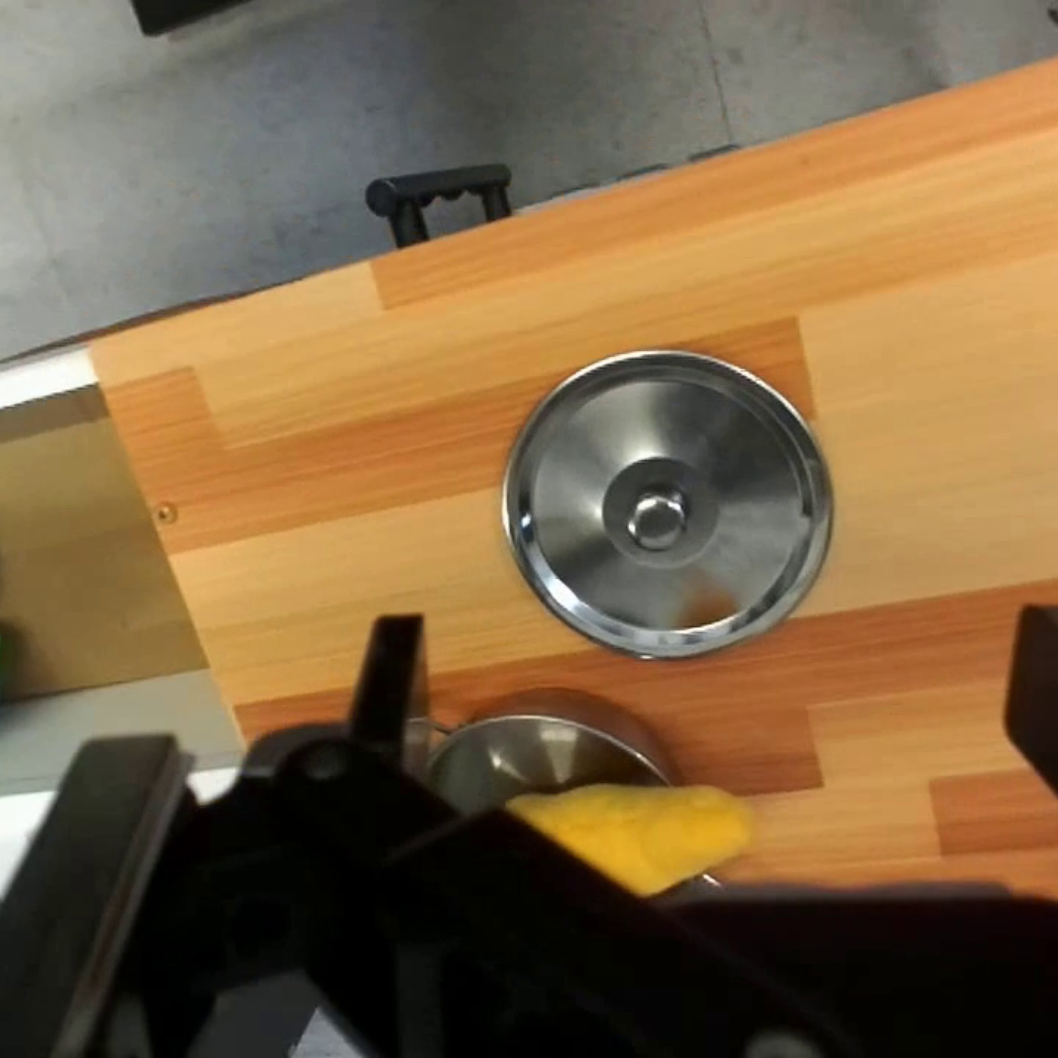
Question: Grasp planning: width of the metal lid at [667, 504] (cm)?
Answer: 9.7 cm.

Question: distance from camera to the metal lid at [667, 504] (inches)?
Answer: 12.6 in.

